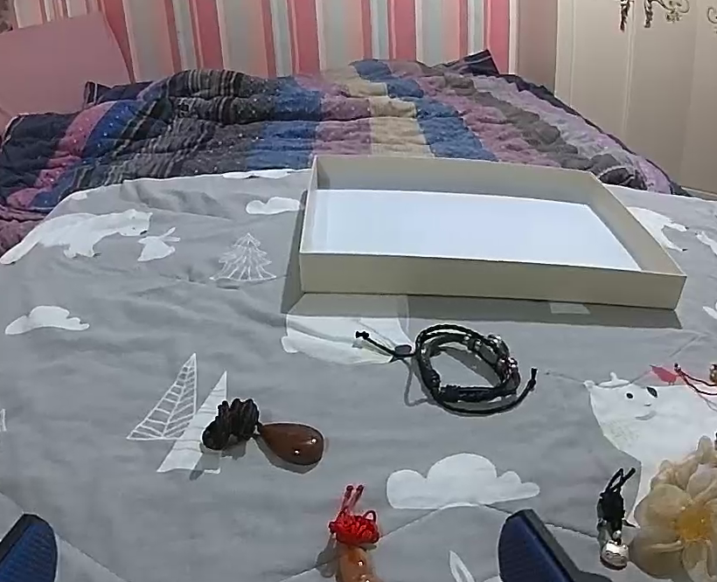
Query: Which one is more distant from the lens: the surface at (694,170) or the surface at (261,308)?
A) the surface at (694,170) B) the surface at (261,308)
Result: A
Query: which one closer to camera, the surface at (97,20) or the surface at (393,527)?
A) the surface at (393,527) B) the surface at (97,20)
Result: A
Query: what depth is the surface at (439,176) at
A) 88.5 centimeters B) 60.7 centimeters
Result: B
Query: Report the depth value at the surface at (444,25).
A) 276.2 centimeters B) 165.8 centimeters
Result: A
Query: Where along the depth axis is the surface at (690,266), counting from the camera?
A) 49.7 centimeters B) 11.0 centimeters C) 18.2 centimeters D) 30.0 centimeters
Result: A
